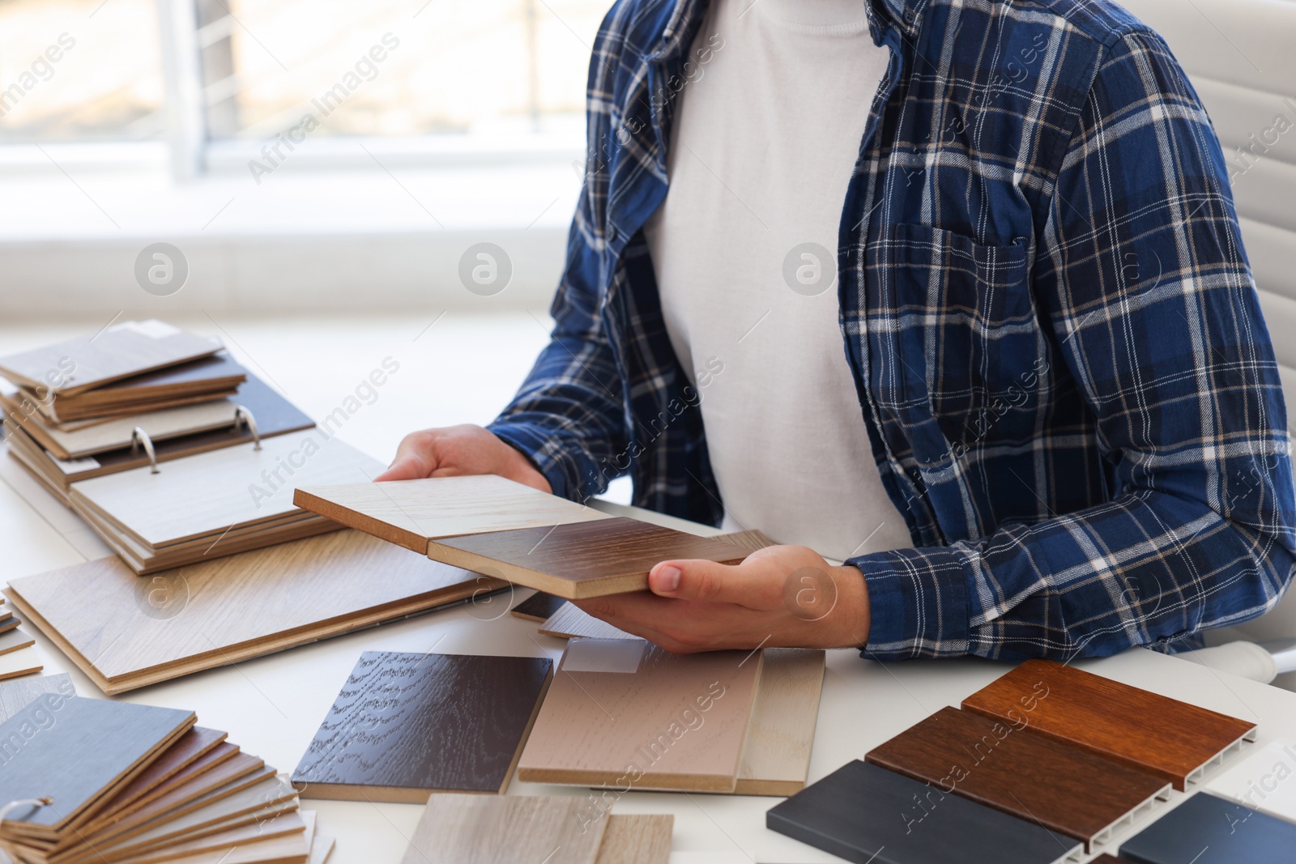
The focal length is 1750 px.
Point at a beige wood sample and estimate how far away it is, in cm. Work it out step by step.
Location: (228, 605)
Opposite edges: (30, 624), (500, 582)
Size in the image = √((500 − 30)² + (624 − 582)²) = 472 px
True size ≈ 29.2 cm
Depth = focal length × true size ÷ size in the image = 1750 × 29.2 ÷ 472 = 108.3 cm
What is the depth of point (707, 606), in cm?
98.1
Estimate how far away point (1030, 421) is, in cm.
117.2
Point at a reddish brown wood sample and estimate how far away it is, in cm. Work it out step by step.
Location: (1021, 772)
Opposite edges: (870, 751), (1168, 793)
Size in the image = √((1168 − 870)² + (793 − 751)²) = 301 px
True size ≈ 15.4 cm
Depth = focal length × true size ÷ size in the image = 1750 × 15.4 ÷ 301 = 89.5 cm
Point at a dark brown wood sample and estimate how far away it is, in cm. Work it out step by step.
Location: (581, 556)
Opposite edges: (428, 556), (747, 553)
Size in the image = √((747 − 428)² + (556 − 553)²) = 319 px
True size ≈ 17.4 cm
Depth = focal length × true size ÷ size in the image = 1750 × 17.4 ÷ 319 = 95.5 cm
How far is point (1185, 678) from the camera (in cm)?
101.5
